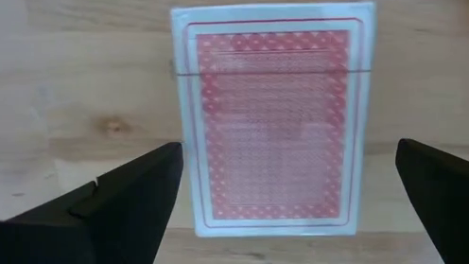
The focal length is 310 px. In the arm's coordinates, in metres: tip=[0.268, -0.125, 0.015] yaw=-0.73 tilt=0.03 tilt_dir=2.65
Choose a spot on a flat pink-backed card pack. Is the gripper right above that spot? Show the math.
Flat pink-backed card pack: at (274, 117)
Spot straight below the gripper: (285, 132)
Error right in the image ≈ -0.005 m
Error up in the image ≈ 0.007 m
Image right, in the arm's axes = (cos(yaw), sin(yaw)) = (cos(-0.73), sin(-0.73)) = (0.745, -0.667)
Image up, in the arm's axes = (-sin(yaw), cos(yaw)) = (0.667, 0.745)
Move = error right × image right + error up × image up = -0.005 × (0.745, -0.667) + 0.007 × (0.667, 0.745) = (0.001, 0.009) m
Goal = tip + move = (0.268, -0.125) + (0.001, 0.009) = (0.269, -0.116) m
Length of the move = √(0.001² + 0.009²) = 0.009 m
Lined up (within 0.02 m)? 0.009 < 0.02, so yes
